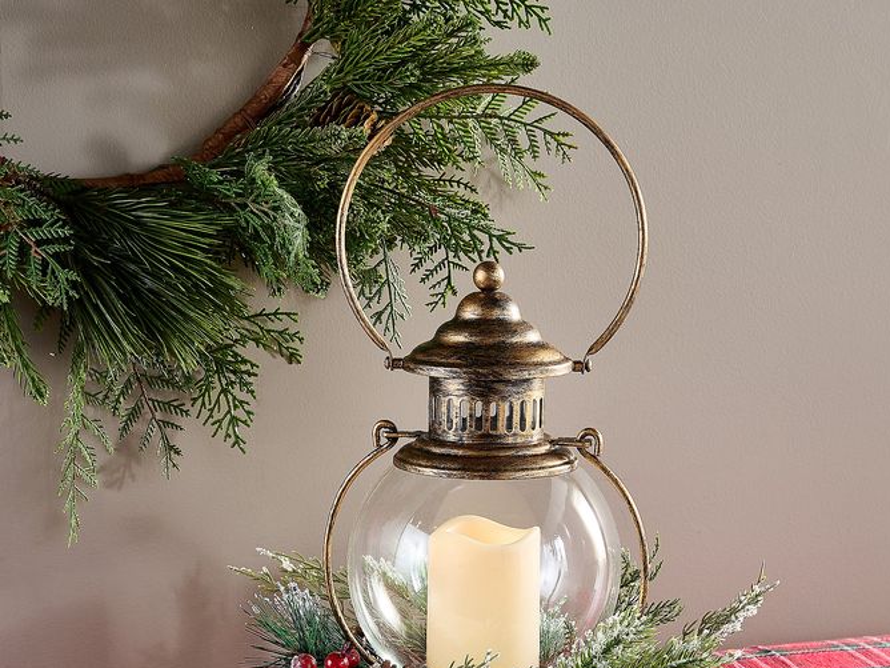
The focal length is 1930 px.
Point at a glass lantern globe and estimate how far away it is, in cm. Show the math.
Pixel: (498, 504)
Opposite edges: (349, 566), (618, 539)
Size in pixels = sqrt((618 - 349)^2 + (566 - 539)^2) = 270 px
Actual size ≈ 17.2 cm
Depth = focal length * actual size / size in pixels = 1930 * 17.2 / 270 = 122.9 cm
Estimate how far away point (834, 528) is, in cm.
162.3
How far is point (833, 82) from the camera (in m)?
1.545
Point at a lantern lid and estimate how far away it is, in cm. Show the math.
Pixel: (488, 339)
Opposite edges: (417, 346), (570, 360)
Size in pixels = sqrt((570 - 417)^2 + (360 - 346)^2) = 154 px
Actual size ≈ 9.6 cm
Depth = focal length * actual size / size in pixels = 1930 * 9.6 / 154 = 120.3 cm
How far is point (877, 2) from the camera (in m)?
1.547
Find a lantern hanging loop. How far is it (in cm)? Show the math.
Pixel: (474, 91)
Opposite edges: (341, 200), (645, 208)
Size in pixels = sqrt((645 - 341)^2 + (208 - 200)^2) = 304 px
Actual size ≈ 19.2 cm
Depth = focal length * actual size / size in pixels = 1930 * 19.2 / 304 = 121.9 cm
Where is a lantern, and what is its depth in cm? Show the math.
Pixel: (480, 480)
Opposite edges: (468, 656), (512, 88)
Size in pixels = sqrt((512 - 468)^2 + (656 - 88)^2) = 570 px
Actual size ≈ 35.7 cm
Depth = focal length * actual size / size in pixels = 1930 * 35.7 / 570 = 120.9 cm
